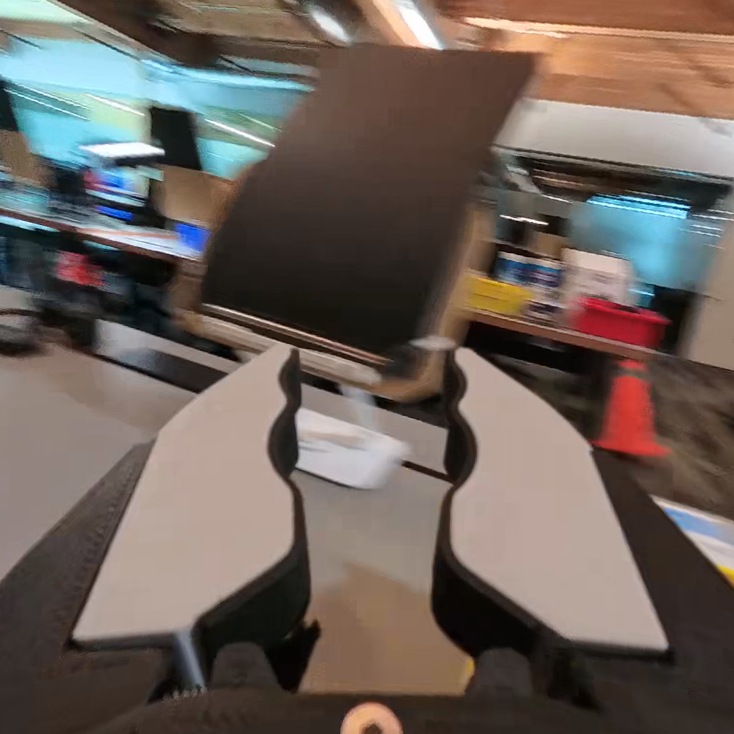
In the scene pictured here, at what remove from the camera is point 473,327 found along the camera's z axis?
6.435ft

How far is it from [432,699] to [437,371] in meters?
0.46

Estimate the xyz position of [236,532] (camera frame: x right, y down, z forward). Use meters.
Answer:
(-0.019, 0.025, 0.076)

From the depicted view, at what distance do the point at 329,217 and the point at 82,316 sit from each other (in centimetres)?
50.1

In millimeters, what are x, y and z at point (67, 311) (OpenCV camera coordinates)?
(-493, -89, 861)

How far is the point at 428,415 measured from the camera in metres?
2.66

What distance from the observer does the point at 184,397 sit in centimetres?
73.0

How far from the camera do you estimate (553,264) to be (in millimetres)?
2261

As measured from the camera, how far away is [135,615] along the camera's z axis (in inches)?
2.54

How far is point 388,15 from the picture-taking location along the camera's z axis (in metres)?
4.73

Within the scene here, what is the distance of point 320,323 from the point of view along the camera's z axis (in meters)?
0.54

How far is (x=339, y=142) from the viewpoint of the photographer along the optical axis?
2.040 ft

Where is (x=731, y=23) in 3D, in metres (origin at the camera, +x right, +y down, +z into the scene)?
(3.032, -2.839, 4.321)

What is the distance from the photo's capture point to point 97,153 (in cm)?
226.7
